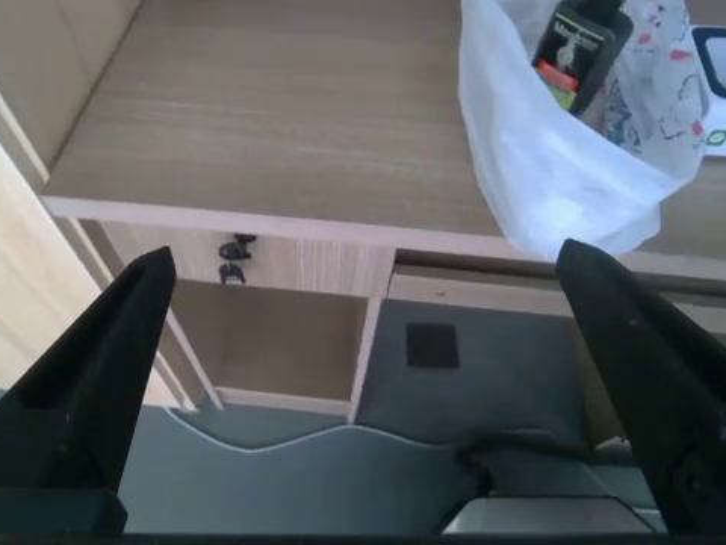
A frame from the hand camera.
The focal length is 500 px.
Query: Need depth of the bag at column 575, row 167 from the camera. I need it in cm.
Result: Maybe 33.6 cm.
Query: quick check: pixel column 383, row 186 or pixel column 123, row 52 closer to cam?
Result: Pixel column 383, row 186 is nearer.
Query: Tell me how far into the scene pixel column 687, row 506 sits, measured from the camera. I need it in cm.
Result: 9.0 cm, roughly.
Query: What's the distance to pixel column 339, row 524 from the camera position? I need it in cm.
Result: Maybe 91.8 cm.
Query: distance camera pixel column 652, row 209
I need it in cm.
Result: It's roughly 37.1 cm from the lens.
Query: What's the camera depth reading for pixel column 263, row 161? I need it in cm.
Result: Depth: 43.7 cm.
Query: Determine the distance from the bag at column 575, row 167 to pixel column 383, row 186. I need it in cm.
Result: 15.3 cm
